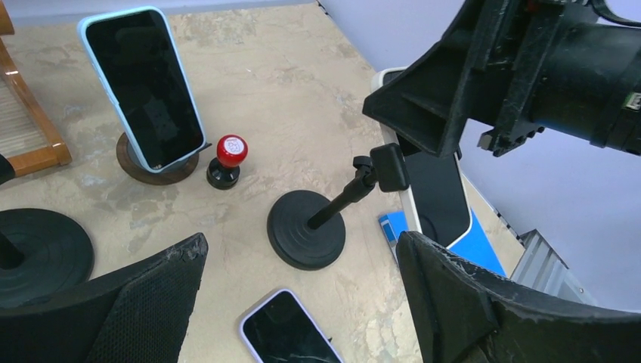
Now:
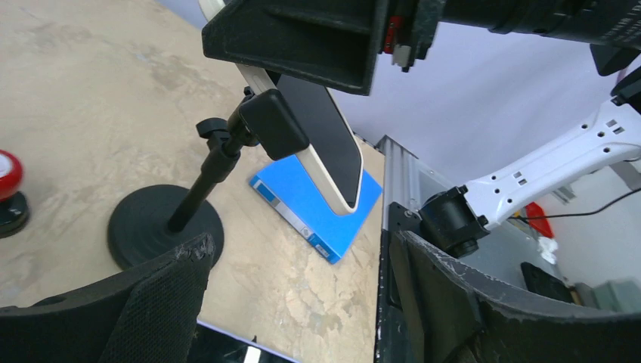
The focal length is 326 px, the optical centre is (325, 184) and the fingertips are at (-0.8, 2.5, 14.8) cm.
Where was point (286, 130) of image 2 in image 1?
[394, 173]
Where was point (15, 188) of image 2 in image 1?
[239, 163]
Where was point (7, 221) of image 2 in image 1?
[226, 181]
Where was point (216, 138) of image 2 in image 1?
[362, 170]
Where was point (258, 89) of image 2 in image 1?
[387, 141]
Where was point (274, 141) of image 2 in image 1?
[386, 178]
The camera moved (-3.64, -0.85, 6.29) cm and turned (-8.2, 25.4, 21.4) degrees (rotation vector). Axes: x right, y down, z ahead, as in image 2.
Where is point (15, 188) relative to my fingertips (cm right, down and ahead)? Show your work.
Match in image 1: (239, 163)
Lens distortion: small, but the point shifts too little to triangulate reliably
Depth ≈ 23.4 cm
Right of the camera ≈ -22.5 cm
Down from the camera ≈ 0.3 cm
Offset = (right, down, depth) − fingertips = (-22.5, 0.3, 23.4) − (-0.8, 2.5, 14.8) = (-21.7, -2.2, 8.6) cm
Between the fingers? no
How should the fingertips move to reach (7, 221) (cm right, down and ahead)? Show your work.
Match in image 1: (226, 181)
Lens distortion: small, but the point shifts too little to triangulate reliably
Depth ≈ 25.6 cm
Right of the camera ≈ -25.2 cm
Down from the camera ≈ 3.0 cm
Offset = (right, down, depth) − fingertips = (-25.2, 3.0, 25.6) − (-0.8, 2.5, 14.8) = (-24.4, 0.5, 10.8) cm
Between the fingers? no
